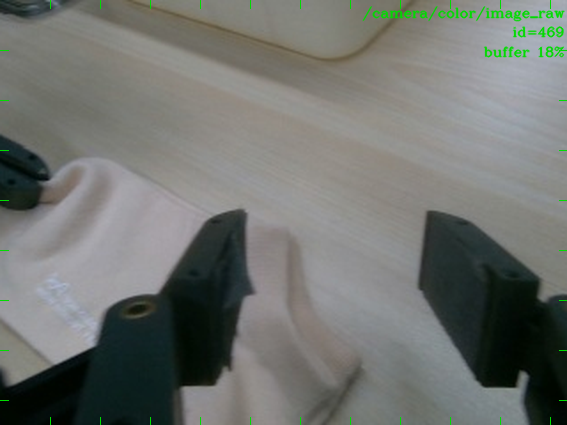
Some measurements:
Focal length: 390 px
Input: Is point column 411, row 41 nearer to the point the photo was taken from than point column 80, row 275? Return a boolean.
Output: false
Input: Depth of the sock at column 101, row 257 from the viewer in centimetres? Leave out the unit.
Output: 18.1
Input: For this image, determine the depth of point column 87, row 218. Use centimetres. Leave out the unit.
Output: 19.4
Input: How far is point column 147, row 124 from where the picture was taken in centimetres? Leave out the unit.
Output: 23.9
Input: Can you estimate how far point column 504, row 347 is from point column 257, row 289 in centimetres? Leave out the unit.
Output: 10.1
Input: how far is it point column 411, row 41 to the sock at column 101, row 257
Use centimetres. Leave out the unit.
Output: 21.7
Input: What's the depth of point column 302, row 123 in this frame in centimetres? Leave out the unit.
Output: 21.3
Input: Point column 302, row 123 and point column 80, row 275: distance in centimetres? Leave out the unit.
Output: 13.4
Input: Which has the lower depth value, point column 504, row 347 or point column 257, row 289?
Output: point column 504, row 347
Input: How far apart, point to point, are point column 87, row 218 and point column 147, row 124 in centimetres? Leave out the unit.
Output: 7.4
